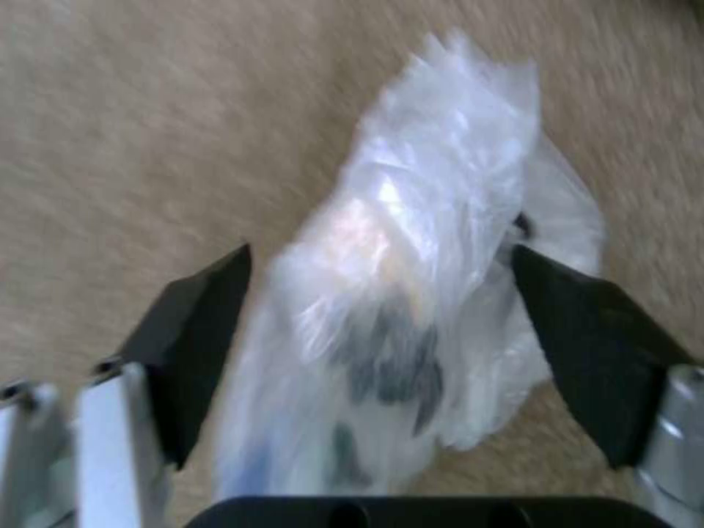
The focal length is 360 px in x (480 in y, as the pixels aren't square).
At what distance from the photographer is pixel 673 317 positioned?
141 mm

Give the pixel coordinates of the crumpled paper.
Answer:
[411, 292]

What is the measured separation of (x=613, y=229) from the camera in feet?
0.482
